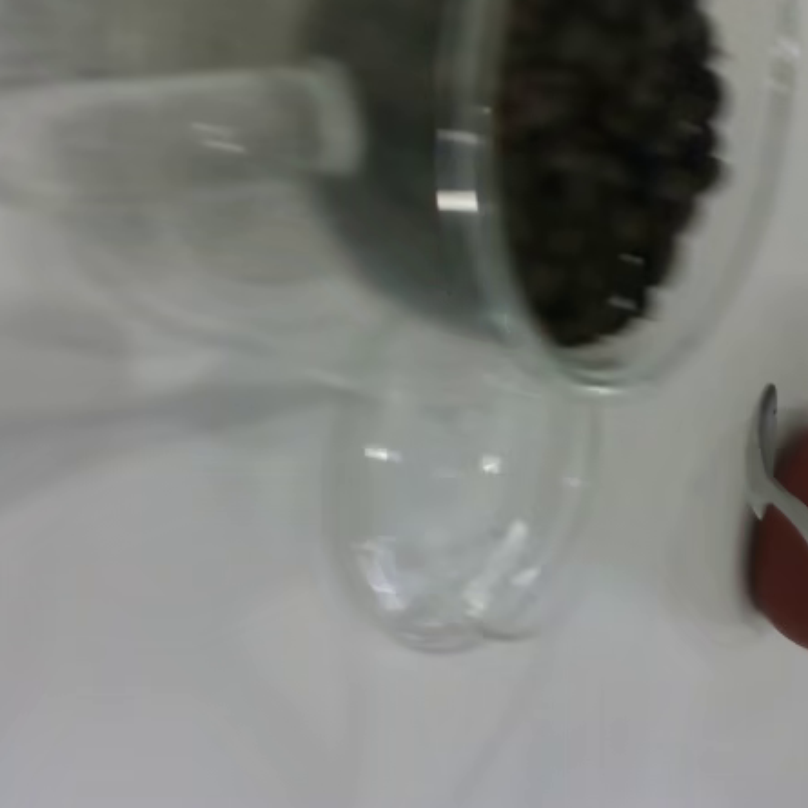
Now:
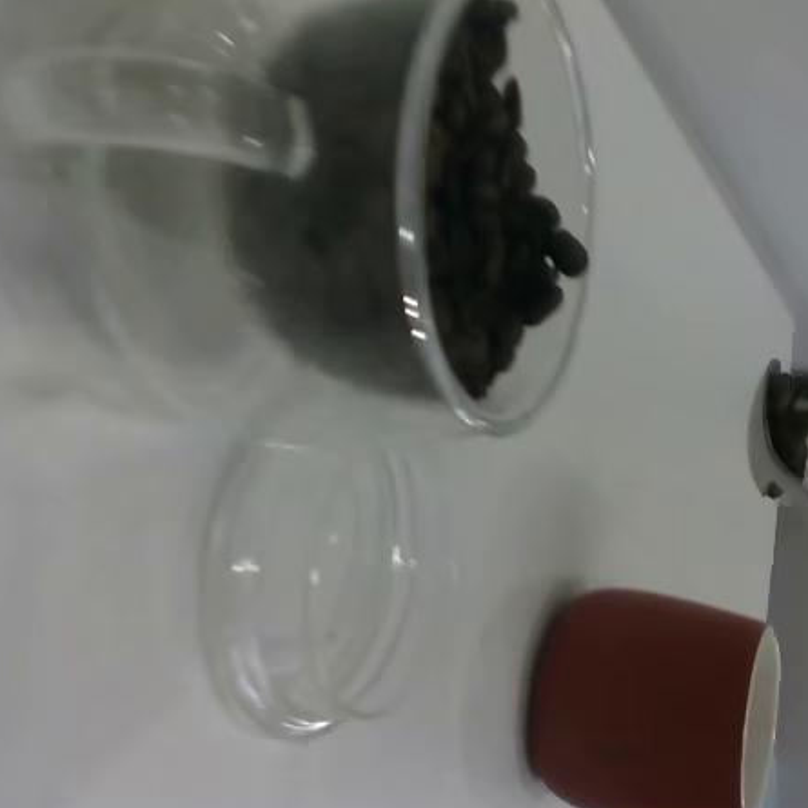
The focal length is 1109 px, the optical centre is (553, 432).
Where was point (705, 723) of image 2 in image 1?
out of view
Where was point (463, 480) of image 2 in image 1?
[671, 322]
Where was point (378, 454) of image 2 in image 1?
hidden
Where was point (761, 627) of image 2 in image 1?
out of view
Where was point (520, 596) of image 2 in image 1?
[744, 429]
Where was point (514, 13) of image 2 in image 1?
out of view
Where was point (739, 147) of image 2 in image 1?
out of view
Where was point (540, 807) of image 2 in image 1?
[769, 629]
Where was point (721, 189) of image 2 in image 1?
out of view
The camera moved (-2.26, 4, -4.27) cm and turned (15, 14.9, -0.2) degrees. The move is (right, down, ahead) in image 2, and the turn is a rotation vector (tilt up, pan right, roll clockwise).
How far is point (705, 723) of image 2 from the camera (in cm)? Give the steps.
Same point in image 1: out of view, so can't triangulate
Depth by eye ≈ 39.3 cm
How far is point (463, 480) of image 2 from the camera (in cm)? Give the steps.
Same point in image 1: (671, 322)
Lens distortion: small
Without the rotation = (671, 322) rotated by (-15, -14.9, 0.2) degrees = (379, 616)
Shift in y = 616 − 480 = 136 px
Pixels from centre = 616 − 432 = 184 px
Depth = (focal length × move down − pixels from centre × move ahead) ÷ shift = (1109 × 4 − 184 × (-4.27)) ÷ 136 = (4436 − (-785.68)) ÷ 136 = 5221.68 ÷ 136 = 38.4 cm
